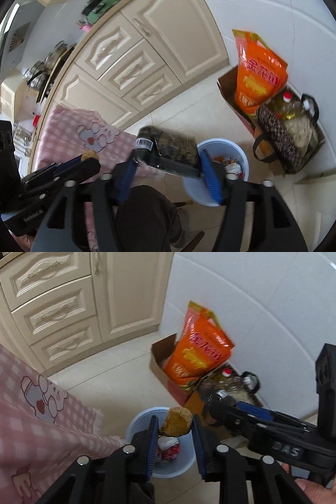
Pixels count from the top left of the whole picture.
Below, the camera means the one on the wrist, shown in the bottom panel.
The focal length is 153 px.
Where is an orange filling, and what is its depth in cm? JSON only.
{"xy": [176, 421], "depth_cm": 11.7}
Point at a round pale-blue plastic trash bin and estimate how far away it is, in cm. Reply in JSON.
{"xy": [135, 426], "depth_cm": 50.2}
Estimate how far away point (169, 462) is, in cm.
61.8
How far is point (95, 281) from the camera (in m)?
0.50
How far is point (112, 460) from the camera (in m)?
0.07
